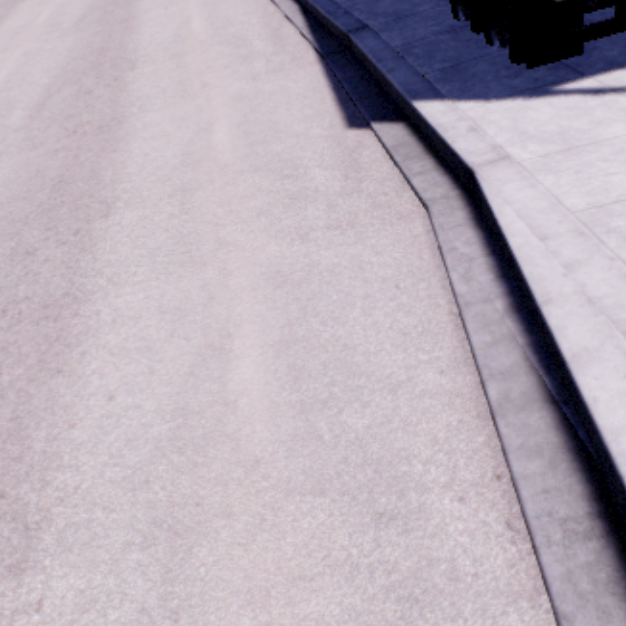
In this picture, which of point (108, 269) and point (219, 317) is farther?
point (108, 269)

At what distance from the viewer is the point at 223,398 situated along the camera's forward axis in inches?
151

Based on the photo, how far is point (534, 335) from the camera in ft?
11.1

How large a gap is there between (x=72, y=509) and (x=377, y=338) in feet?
6.10

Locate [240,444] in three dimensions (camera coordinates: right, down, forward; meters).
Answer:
(-0.37, 0.69, 3.54)

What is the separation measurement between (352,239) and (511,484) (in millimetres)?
2389

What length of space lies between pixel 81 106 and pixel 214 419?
715 centimetres

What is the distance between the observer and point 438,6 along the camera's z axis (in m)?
8.00

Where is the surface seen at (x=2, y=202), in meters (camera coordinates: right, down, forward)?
(-3.33, -1.25, 7.08)

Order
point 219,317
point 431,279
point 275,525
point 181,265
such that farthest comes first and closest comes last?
point 181,265 → point 219,317 → point 431,279 → point 275,525

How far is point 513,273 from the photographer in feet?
12.4

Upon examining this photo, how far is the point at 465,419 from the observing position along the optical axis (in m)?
3.21

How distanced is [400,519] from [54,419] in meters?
2.33

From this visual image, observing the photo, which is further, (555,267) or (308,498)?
(555,267)

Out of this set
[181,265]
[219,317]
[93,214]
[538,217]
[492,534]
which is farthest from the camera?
[93,214]

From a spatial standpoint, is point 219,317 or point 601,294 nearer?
point 601,294

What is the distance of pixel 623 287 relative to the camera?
10.4ft

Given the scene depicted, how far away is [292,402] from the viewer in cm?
366

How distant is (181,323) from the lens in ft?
14.8

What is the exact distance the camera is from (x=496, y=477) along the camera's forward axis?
2923 mm

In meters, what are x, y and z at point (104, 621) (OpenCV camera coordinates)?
(-0.88, 1.31, 3.03)

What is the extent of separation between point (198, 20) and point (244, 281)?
9.32 m

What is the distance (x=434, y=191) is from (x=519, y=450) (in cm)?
250
